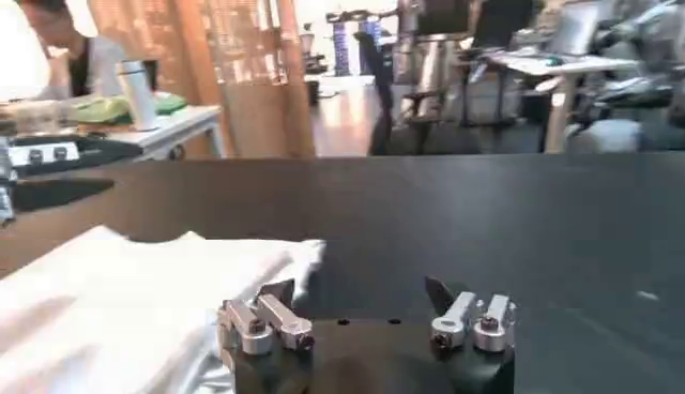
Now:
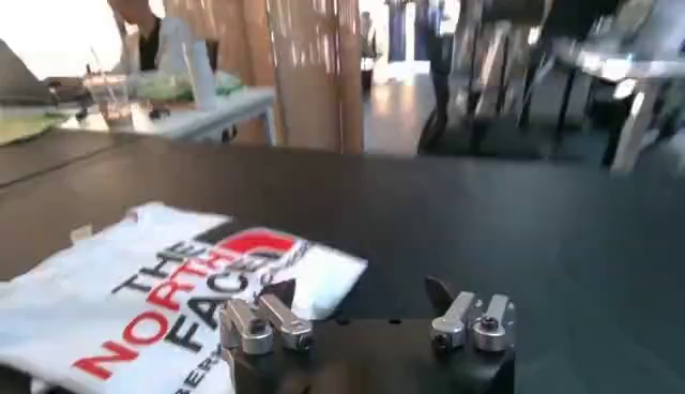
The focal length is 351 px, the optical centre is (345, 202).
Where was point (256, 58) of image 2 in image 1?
[198, 77]
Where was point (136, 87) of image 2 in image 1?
[66, 112]
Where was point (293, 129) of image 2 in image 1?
[243, 142]
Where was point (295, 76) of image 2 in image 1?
[241, 92]
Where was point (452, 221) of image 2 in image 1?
[402, 211]
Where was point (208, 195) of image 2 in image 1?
[158, 210]
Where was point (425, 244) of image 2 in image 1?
[379, 234]
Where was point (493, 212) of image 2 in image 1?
[439, 200]
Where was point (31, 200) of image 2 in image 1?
out of view
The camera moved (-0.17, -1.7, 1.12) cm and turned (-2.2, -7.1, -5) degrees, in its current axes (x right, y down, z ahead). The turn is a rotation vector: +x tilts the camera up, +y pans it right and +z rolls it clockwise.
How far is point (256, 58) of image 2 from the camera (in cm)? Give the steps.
Same point in image 1: (198, 77)
Lens distortion: small
Corrected for the turn = (198, 77) rotated by (2.2, 7.1, 5) degrees = (257, 57)
Parallax in x = 257 − 256 = 1 px, too small to triangulate
Depth ≈ 244.5 cm
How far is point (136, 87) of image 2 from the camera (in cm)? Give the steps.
Same point in image 1: (66, 112)
Lens distortion: small
Corrected for the turn = (66, 112) rotated by (2.2, 7.1, 5) degrees = (137, 85)
Parallax in y = 85 − 87 = -2 px, too small to triangulate
Depth ≈ 109.9 cm
